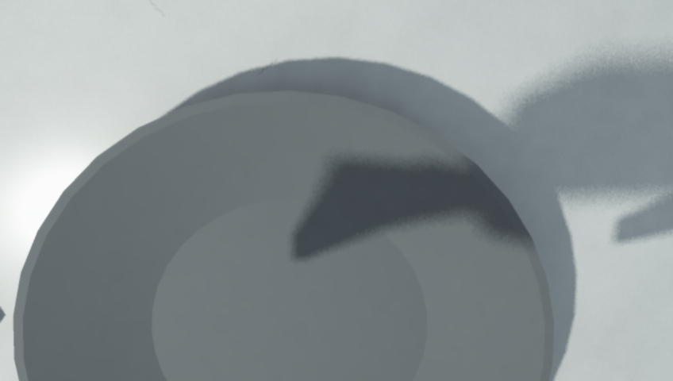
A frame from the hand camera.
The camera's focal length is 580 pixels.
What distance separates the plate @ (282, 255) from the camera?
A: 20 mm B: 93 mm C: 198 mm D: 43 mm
C
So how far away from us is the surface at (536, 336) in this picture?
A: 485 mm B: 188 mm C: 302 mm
B
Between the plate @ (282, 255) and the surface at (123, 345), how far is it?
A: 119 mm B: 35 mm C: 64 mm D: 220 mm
C
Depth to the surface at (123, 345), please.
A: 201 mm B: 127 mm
A
